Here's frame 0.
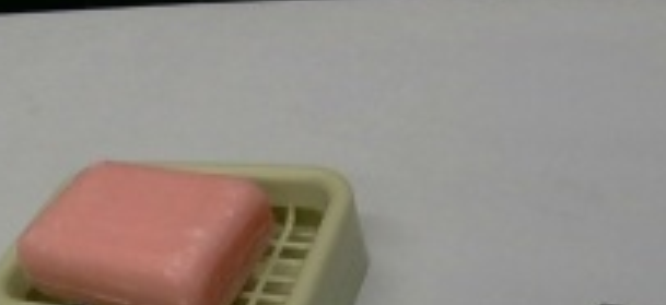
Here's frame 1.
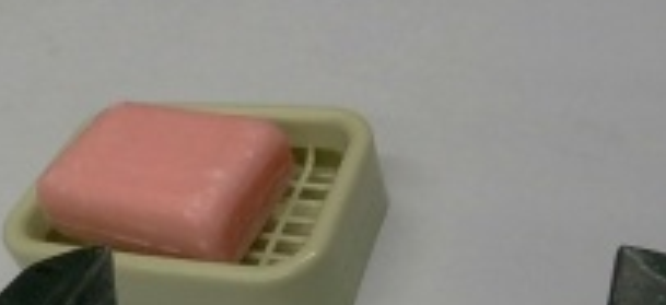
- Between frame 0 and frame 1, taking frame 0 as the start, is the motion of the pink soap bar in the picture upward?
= yes
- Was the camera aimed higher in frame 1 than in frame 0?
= no
